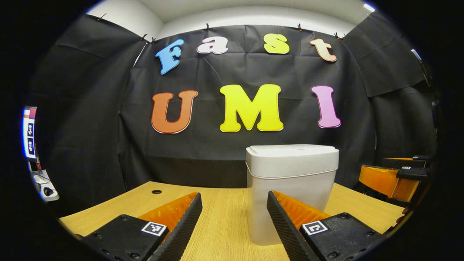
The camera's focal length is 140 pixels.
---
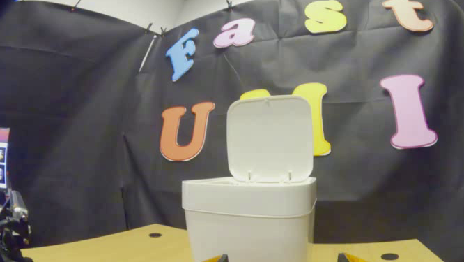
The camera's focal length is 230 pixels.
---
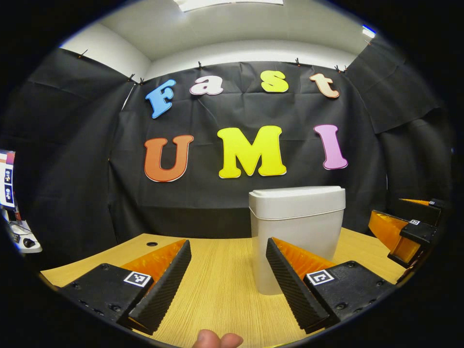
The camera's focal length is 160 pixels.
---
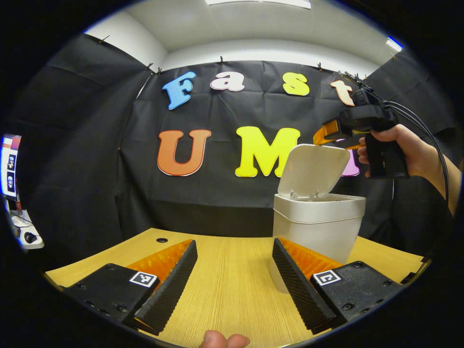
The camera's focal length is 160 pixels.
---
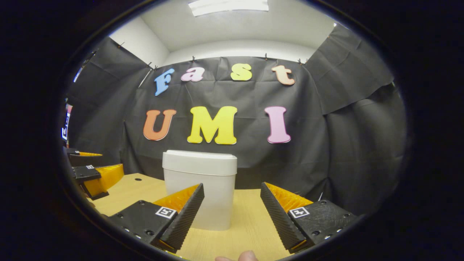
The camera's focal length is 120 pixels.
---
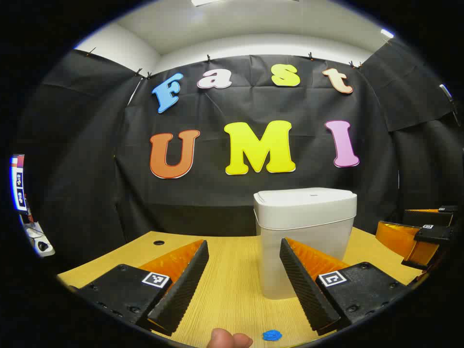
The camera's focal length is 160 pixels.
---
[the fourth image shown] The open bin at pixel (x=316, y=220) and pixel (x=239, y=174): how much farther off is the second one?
49.7 cm.
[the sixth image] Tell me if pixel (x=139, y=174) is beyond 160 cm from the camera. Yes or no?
No.
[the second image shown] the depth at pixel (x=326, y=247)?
58.3 cm.
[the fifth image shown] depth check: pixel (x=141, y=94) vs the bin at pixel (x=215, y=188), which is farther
Pixel (x=141, y=94).
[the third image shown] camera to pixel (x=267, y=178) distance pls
71.2 cm.
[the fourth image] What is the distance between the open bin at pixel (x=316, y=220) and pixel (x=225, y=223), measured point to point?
51.7 cm.
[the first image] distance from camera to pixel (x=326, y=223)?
5.7 cm.
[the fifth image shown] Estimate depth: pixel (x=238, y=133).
77.9 cm.
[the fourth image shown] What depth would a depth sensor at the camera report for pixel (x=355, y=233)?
22.3 cm.
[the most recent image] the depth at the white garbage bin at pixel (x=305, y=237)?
19.9 cm.
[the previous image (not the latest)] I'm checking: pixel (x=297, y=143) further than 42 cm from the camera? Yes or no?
Yes.
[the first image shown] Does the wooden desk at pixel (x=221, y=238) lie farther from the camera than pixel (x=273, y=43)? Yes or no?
No.
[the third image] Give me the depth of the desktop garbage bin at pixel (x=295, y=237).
22.5 cm.
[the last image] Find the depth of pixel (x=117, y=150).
71.2 cm.
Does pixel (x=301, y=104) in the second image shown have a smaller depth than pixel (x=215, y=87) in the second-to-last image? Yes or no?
Yes.
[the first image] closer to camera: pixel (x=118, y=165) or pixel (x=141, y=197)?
Pixel (x=141, y=197).
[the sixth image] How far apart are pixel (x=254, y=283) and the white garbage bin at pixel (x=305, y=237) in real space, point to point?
25.2 cm.
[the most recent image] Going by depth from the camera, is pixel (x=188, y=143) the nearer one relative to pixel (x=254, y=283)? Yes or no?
No.
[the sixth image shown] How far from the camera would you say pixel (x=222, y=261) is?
44.0 cm.
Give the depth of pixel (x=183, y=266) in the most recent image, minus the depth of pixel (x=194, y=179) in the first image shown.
-56.9 cm.
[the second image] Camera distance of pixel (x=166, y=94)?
118.9 cm.
